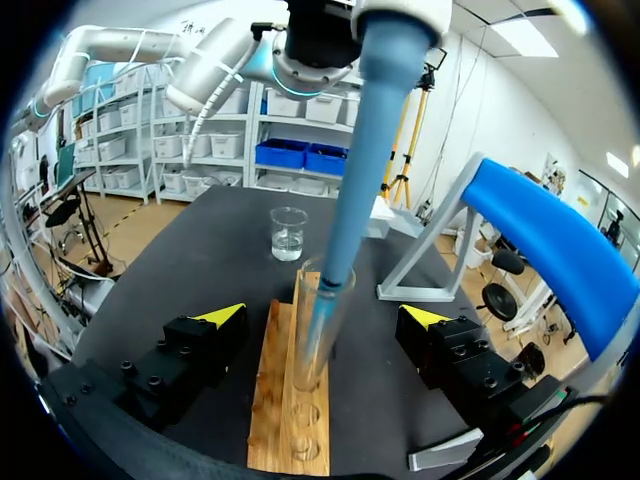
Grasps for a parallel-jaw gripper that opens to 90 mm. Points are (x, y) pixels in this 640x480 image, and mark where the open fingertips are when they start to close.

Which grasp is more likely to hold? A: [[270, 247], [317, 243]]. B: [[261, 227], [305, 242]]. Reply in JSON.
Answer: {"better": "B", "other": "misses"}

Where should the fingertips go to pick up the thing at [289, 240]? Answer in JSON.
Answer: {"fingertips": [[263, 227], [311, 231]]}

